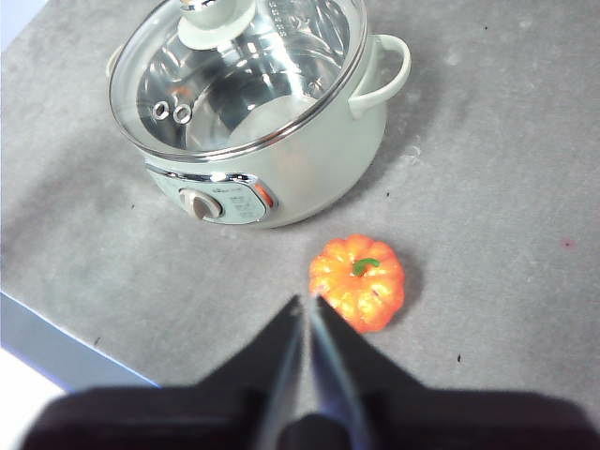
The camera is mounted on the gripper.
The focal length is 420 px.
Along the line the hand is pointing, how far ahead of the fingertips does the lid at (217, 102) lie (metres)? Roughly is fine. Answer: About 0.39 metres.
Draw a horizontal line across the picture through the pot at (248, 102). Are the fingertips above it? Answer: No.
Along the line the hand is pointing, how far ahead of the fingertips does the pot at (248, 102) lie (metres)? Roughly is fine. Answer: About 0.41 metres.
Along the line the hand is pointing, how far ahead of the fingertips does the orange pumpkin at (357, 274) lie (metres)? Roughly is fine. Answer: About 0.19 metres.
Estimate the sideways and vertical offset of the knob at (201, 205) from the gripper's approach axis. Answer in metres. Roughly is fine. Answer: 0.09 metres to the left and 0.04 metres down.
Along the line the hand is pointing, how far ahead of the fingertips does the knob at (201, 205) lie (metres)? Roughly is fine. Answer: About 0.23 metres.
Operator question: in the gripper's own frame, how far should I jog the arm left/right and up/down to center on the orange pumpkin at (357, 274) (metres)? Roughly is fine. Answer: 0.04 metres to the right and 0.09 metres down.
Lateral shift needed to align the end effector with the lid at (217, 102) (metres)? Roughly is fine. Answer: 0.10 metres to the left.
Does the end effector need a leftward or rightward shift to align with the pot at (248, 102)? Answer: Left.
